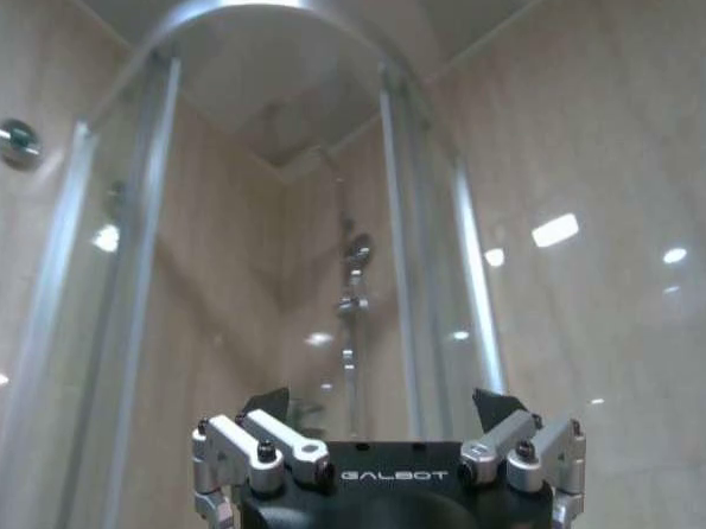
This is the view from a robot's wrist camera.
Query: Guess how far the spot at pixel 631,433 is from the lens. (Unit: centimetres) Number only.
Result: 84.5
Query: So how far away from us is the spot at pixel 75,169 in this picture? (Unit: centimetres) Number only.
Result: 113.1
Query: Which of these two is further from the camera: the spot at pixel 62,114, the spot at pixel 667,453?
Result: spot at pixel 62,114
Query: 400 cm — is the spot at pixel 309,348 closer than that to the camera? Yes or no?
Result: yes
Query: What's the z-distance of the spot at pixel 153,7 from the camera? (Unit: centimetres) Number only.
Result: 130.8
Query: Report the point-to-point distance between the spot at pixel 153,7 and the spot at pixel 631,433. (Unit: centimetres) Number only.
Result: 166.7
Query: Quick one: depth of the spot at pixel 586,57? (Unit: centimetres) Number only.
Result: 109.2
